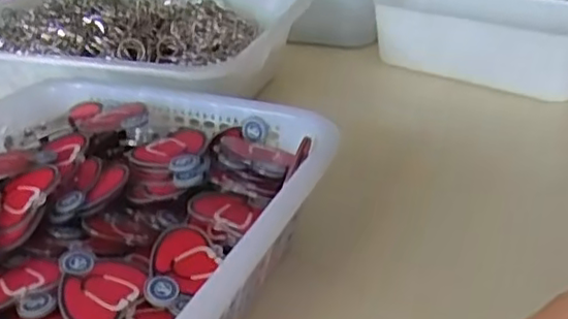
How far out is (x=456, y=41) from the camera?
2.197 feet

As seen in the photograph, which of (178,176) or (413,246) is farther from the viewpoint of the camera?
(413,246)

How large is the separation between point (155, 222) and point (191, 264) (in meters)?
0.057

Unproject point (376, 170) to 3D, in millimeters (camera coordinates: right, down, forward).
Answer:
(84, 11, 639)

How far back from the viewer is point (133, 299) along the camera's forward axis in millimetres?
343

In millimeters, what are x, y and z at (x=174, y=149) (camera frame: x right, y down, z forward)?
(-71, -7, 434)

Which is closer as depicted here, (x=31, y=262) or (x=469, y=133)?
(x=31, y=262)

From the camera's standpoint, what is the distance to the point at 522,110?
645 mm

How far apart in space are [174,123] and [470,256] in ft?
1.046

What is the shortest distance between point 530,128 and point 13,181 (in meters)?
0.455

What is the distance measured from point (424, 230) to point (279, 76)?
0.214m

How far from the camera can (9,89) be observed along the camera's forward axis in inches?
25.04

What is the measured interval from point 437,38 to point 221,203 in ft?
1.181

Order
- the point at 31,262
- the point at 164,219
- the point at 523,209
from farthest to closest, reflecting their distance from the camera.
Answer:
the point at 523,209
the point at 164,219
the point at 31,262

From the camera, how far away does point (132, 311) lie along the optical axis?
33.9 centimetres

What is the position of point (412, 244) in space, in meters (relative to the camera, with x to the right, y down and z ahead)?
(0.119, 0.080, 0.647)

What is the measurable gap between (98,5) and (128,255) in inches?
16.52

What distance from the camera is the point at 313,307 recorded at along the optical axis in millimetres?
478

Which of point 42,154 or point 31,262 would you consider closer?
point 31,262

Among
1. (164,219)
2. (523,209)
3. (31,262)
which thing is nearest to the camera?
(31,262)

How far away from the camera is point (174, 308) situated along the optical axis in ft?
1.128

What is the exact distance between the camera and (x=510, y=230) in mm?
642

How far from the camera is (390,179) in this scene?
639 millimetres
